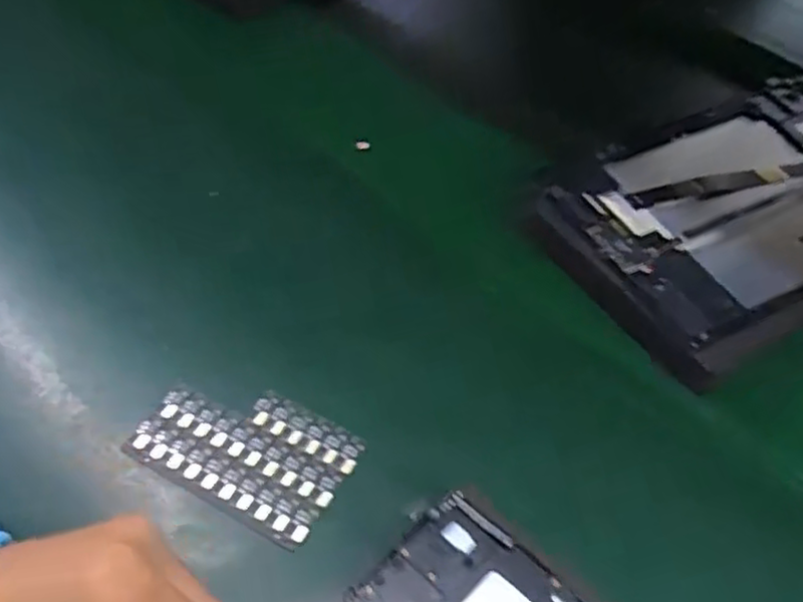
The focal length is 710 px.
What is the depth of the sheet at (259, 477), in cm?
34.1
